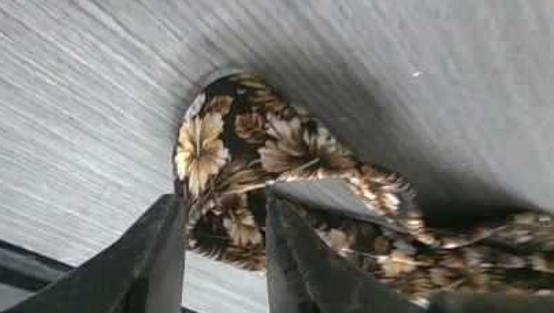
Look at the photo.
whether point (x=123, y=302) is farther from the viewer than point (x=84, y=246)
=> No
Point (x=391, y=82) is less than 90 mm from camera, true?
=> No
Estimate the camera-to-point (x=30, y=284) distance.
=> About 272 mm
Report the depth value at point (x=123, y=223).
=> About 251 mm
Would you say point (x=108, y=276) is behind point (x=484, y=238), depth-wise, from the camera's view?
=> No
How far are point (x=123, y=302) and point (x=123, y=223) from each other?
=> About 180 mm
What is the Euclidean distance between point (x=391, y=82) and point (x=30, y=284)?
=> About 190 mm
